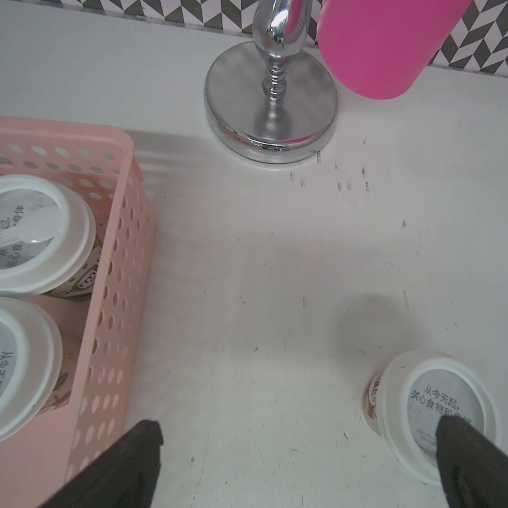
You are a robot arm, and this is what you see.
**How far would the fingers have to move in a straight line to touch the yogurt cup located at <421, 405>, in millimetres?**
125

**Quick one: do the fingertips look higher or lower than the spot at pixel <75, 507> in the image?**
higher

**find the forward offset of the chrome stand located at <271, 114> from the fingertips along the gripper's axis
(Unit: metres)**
0.274

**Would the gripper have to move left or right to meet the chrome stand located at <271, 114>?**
left

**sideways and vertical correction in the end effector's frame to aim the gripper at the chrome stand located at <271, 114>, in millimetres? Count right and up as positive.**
[-12, 86]

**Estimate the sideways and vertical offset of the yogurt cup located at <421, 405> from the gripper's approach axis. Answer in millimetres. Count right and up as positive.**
[85, -67]

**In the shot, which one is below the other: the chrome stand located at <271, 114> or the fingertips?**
the fingertips

